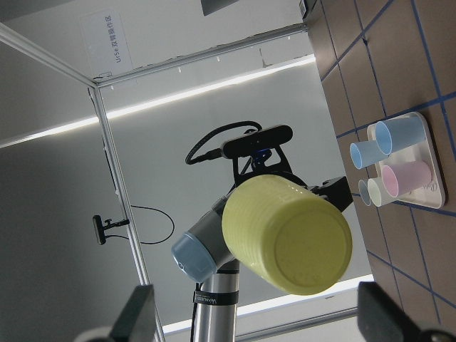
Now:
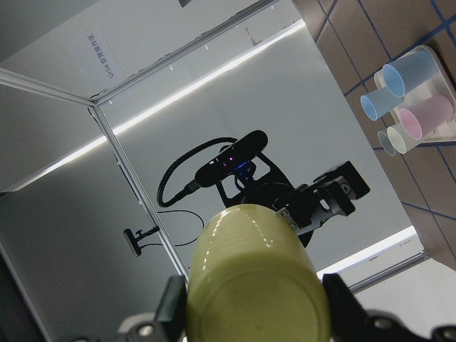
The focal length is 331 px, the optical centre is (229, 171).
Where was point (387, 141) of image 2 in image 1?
[365, 191]
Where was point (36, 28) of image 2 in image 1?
out of view
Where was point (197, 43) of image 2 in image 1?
[210, 53]
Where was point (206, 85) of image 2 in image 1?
[208, 92]
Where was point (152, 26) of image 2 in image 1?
[171, 23]
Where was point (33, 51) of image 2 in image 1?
[46, 17]
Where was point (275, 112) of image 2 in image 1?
hidden
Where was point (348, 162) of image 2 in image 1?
moved
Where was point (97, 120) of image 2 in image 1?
[94, 101]
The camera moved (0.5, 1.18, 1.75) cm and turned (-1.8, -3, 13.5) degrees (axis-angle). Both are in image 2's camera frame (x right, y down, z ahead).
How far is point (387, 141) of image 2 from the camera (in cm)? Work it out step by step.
Match in image 1: (365, 191)
Lens distortion: small
Without the rotation = (365, 191) rotated by (1.8, 3, -13.5) degrees = (385, 146)
Disparity in y = 146 - 141 = 5 px, too small to triangulate
Estimated depth ≈ 93.5 cm
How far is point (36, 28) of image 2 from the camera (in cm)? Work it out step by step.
Match in image 1: out of view, so can't triangulate
Estimated depth ≈ 277.0 cm
